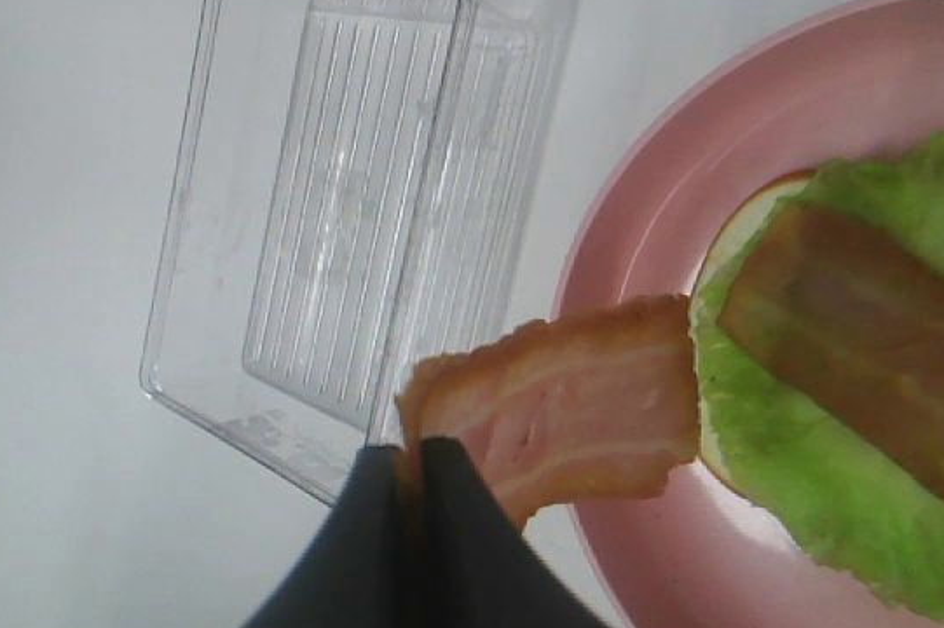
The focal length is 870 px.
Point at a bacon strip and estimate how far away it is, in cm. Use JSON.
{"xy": [843, 313], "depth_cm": 22.2}
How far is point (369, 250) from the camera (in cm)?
36.1
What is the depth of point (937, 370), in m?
0.208
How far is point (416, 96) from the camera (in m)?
0.348
